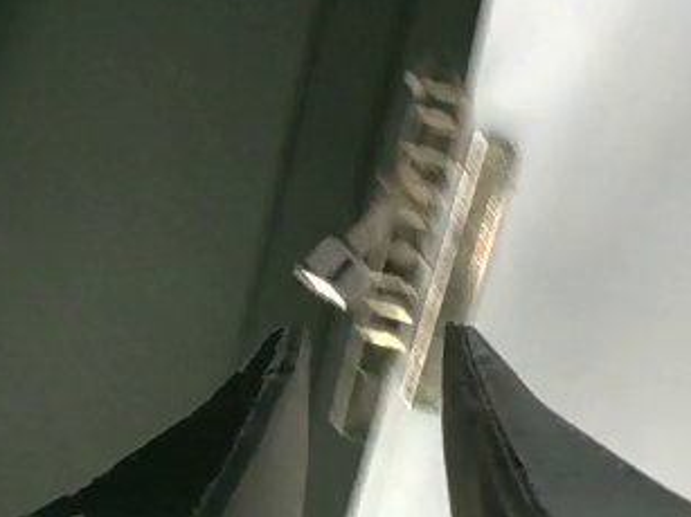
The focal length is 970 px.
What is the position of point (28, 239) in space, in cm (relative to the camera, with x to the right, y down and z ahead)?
(-8.1, -0.5, 25.2)

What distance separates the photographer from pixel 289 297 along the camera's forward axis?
249 mm

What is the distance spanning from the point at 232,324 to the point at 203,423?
0.149 metres

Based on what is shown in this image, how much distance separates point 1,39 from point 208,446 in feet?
0.597

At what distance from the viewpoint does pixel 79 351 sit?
0.839 feet

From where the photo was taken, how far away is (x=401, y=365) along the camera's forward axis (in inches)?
9.81

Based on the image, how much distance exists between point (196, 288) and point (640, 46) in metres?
0.126

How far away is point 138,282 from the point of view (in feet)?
0.826

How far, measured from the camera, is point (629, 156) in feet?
0.779

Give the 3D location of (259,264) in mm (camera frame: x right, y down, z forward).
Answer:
(-21, 1, 249)

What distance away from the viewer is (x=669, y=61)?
9.19 inches

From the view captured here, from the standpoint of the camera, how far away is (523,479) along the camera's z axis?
0.282 feet

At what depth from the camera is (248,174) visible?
24.6 cm

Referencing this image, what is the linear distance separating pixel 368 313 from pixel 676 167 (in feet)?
0.279

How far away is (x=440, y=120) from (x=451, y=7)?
28mm

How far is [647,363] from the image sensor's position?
9.63 inches

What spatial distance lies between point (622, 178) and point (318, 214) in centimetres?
7.6

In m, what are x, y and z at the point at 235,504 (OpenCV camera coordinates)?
(-0.009, 0.020, 0.082)
